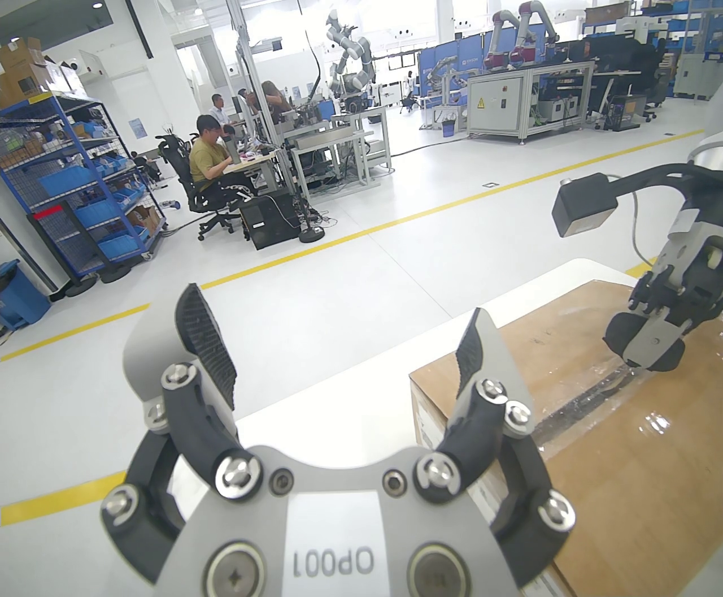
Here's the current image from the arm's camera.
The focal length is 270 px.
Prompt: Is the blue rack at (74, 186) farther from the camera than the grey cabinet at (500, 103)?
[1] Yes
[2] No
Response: [2]

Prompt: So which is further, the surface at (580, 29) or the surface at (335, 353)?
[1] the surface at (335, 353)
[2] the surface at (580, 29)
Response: [2]

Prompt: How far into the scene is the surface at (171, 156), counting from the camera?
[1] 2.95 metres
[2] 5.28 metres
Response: [1]

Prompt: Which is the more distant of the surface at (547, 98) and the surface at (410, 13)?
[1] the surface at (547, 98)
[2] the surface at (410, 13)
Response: [2]

